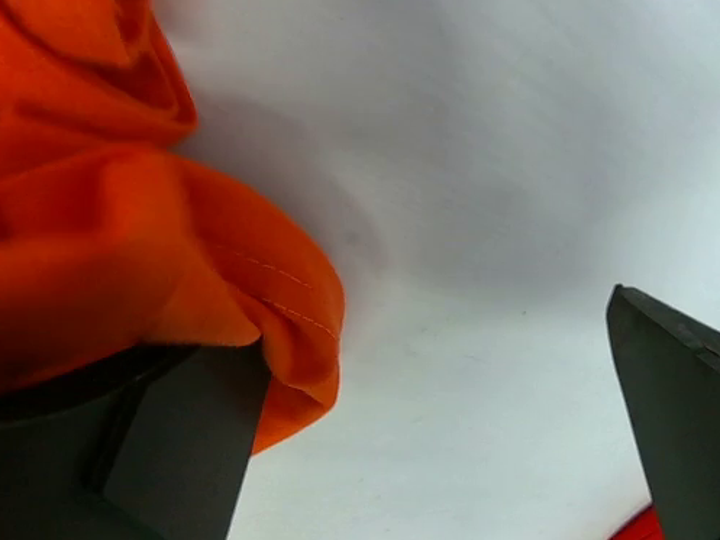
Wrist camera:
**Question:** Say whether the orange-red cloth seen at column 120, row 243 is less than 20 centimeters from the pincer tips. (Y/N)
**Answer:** Y.

